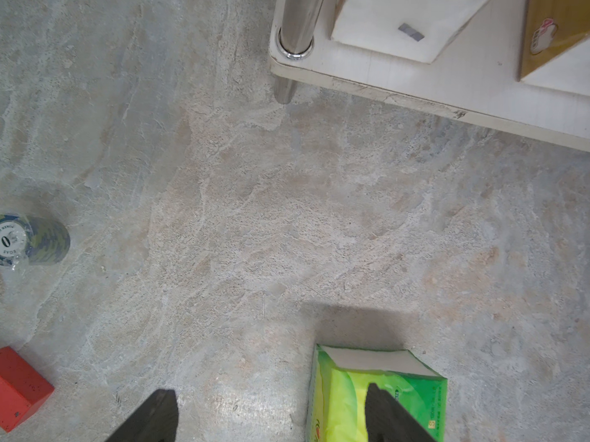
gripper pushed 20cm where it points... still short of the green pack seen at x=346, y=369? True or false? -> false
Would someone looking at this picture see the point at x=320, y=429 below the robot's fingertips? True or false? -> true
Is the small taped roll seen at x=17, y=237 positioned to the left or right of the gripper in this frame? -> left
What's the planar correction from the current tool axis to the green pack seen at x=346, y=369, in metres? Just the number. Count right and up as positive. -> (+0.057, -0.094)
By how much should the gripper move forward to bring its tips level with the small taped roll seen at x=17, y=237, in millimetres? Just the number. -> 133
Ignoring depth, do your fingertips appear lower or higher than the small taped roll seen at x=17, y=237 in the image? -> lower
